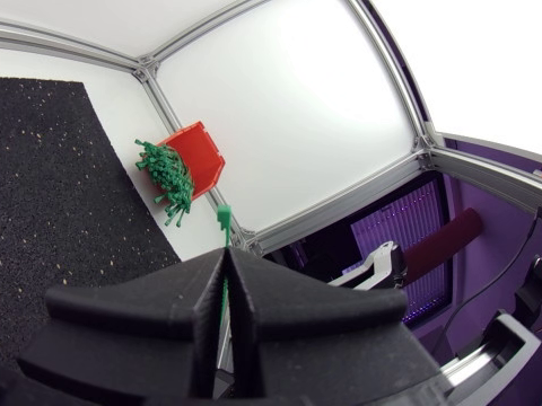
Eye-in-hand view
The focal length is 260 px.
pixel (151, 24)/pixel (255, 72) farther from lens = pixel (255, 72)
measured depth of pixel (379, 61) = 72 cm
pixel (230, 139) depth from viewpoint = 80 cm
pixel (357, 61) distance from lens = 72 cm
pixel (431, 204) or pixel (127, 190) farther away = pixel (431, 204)
